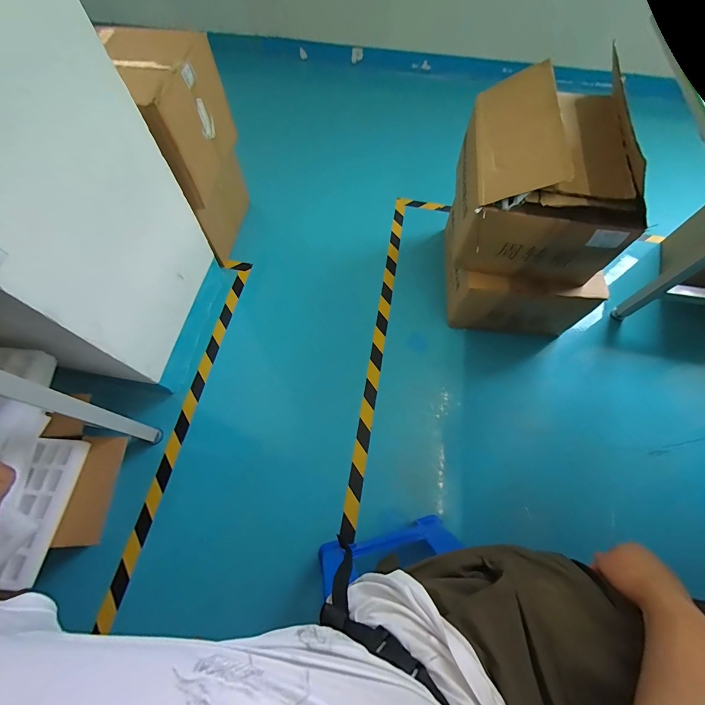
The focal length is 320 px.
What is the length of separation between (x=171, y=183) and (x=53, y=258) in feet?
1.283

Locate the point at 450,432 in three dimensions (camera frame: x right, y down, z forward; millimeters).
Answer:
(336, 276, 1087)

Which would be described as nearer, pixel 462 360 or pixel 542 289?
pixel 542 289

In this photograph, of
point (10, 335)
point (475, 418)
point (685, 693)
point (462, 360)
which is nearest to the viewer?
point (685, 693)

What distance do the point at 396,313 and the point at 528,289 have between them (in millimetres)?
468

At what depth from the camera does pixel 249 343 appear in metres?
1.221

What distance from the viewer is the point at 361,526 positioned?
0.937 metres

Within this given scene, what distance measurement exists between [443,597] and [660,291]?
4.300 ft

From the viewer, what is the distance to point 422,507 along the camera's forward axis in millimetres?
956

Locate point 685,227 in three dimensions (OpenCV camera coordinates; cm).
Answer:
(141.6, -53.3, 134.4)

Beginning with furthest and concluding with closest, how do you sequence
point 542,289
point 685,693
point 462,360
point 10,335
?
point 462,360 → point 542,289 → point 10,335 → point 685,693

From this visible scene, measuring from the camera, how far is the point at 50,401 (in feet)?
2.134

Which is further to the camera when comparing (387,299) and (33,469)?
(387,299)

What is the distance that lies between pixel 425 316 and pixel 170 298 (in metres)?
0.923

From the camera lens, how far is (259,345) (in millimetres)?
1223

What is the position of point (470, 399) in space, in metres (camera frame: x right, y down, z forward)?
(0.429, 0.173, 1.153)

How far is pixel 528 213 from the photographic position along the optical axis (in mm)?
808

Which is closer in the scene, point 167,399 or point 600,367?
point 167,399

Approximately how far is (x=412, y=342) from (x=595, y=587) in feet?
2.968

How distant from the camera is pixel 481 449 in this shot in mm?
1057

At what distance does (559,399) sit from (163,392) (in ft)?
4.412

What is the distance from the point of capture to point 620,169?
2.619ft

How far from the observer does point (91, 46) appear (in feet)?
1.799
